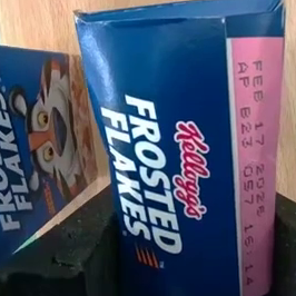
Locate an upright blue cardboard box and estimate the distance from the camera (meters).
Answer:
(189, 139), 0.065 meters

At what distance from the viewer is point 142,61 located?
0.207 ft

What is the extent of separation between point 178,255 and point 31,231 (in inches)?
3.06

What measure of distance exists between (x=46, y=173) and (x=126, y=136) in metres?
0.086

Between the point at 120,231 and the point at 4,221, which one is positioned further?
the point at 4,221

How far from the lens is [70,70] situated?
0.587 feet

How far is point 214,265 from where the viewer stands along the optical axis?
0.236 feet

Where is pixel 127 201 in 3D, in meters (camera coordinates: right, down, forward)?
(-0.004, 0.011, 0.073)

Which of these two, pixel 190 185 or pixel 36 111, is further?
pixel 36 111

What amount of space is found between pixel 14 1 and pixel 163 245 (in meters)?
0.179

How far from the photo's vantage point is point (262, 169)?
68 mm

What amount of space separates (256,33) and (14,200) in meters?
0.096

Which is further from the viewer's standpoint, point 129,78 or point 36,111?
point 36,111

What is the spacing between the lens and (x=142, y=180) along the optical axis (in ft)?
0.231

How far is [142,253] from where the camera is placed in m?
0.076

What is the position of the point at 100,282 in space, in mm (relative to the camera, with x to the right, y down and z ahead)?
(-9, 25, 67)

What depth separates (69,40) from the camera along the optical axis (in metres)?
0.198

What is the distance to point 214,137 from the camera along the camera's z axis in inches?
2.55
